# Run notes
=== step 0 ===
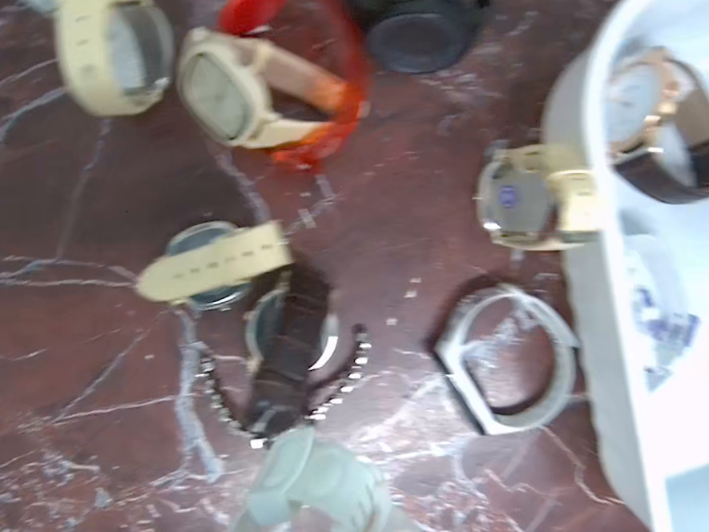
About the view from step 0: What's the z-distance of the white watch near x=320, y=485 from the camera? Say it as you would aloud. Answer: four inches
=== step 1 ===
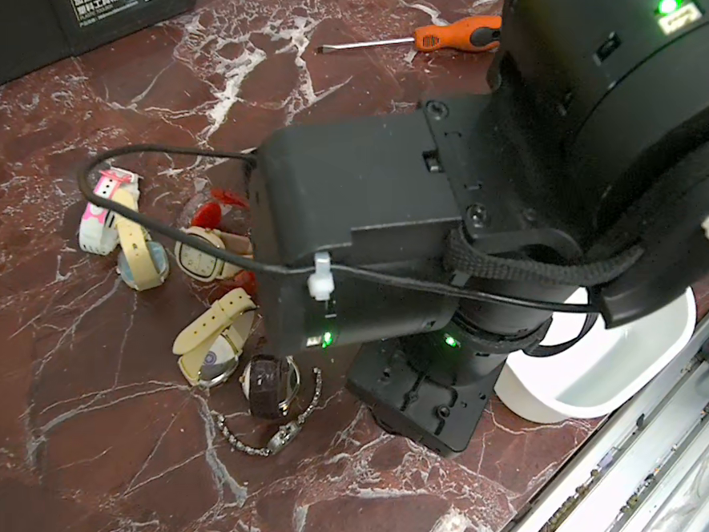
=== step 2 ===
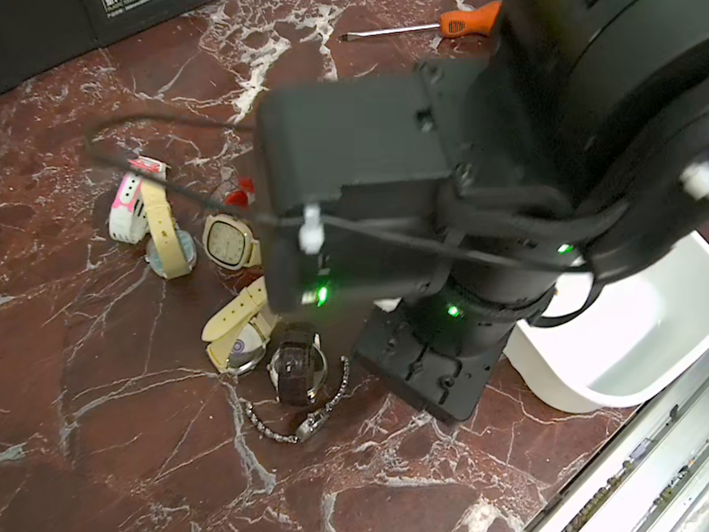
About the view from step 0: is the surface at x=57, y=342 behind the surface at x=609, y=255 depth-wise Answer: yes
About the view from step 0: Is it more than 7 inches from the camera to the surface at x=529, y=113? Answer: yes
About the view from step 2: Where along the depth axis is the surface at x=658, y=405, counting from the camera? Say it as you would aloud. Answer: sixteen inches
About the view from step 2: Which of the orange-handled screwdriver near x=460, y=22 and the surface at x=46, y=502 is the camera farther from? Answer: the orange-handled screwdriver near x=460, y=22
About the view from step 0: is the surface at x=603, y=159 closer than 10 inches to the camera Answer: yes
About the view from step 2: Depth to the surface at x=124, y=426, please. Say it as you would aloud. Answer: fourteen inches
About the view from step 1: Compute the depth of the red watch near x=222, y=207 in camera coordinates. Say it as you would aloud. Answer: eighteen inches
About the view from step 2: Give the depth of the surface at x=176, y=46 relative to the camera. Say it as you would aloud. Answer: twenty inches
